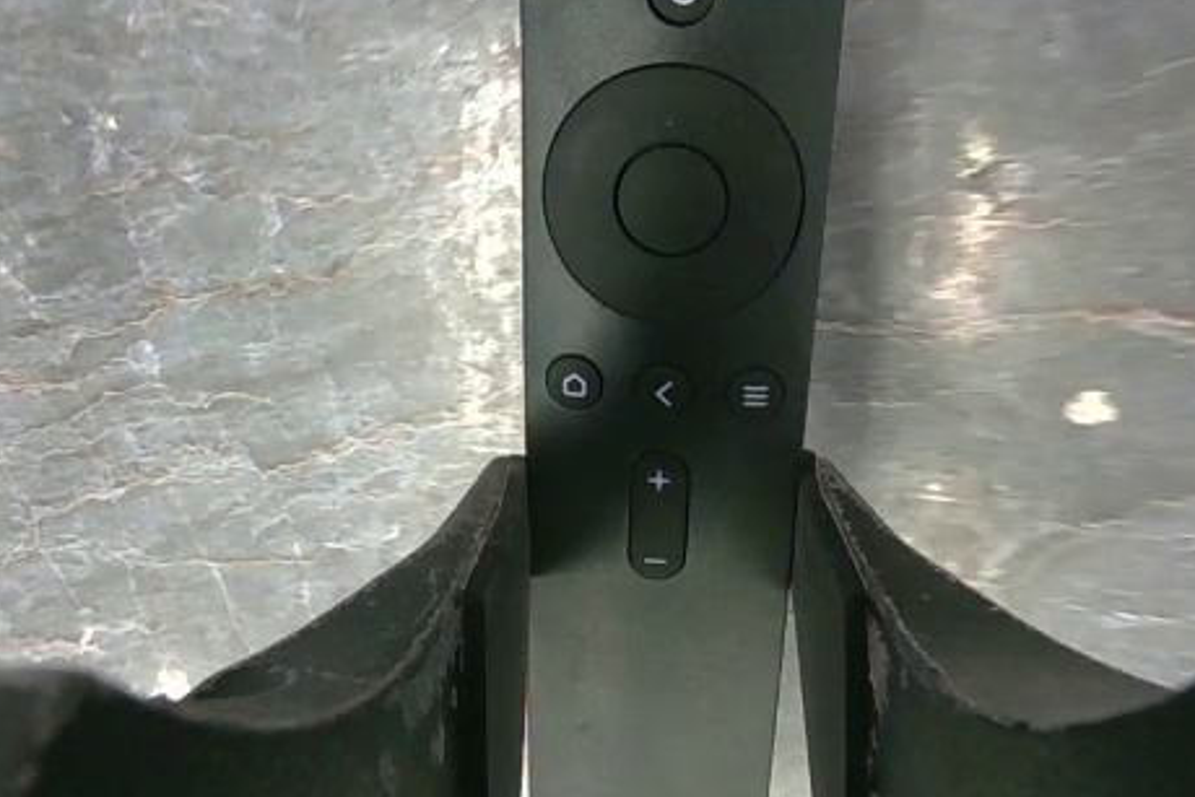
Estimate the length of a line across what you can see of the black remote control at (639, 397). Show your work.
True size ≈ 3.6 cm
Edge pixels: (528, 397), (804, 397)
Size in pixels = 804 − 528 = 276 px
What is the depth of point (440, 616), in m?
0.09
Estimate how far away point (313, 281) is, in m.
0.18
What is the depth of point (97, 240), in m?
0.18
